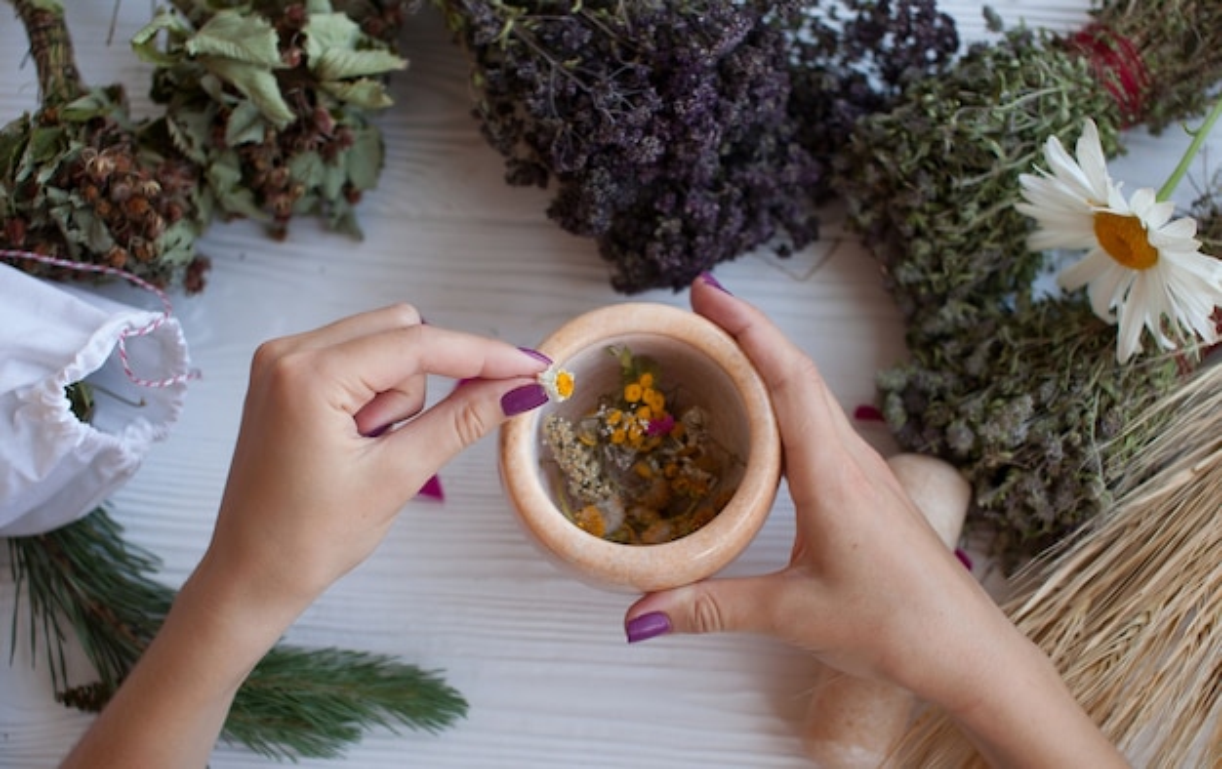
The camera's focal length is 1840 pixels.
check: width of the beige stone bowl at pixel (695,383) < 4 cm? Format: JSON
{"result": false}
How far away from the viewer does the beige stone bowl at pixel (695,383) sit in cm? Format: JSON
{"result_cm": 64.4}
